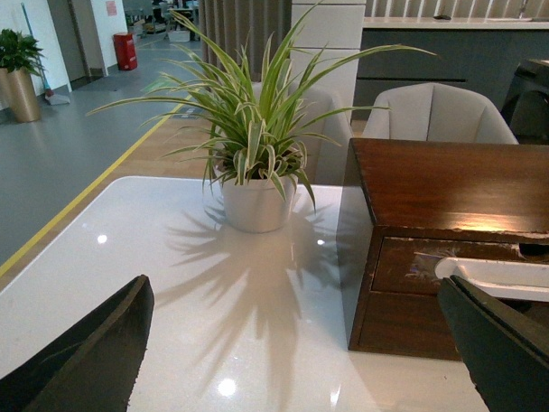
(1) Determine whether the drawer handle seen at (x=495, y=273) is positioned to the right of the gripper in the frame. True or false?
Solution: True
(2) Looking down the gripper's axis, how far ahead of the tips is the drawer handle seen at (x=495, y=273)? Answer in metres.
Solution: 0.217
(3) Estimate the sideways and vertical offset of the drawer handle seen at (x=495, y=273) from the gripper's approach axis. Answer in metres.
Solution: 0.240 to the right / 0.174 down
